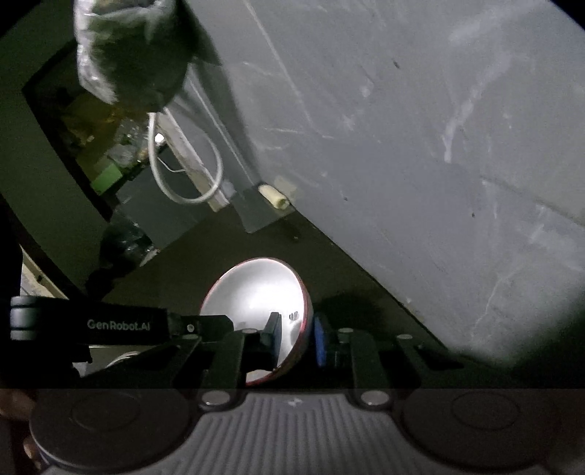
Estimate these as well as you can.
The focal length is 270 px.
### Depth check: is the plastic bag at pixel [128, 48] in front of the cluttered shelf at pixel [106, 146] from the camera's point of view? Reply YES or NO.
YES

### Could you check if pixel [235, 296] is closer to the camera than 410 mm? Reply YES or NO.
YES

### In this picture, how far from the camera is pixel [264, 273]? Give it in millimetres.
177 mm

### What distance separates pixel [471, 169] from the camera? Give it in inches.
2.9 in

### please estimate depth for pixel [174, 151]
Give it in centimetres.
69.0 cm

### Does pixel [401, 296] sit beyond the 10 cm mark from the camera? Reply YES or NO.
YES

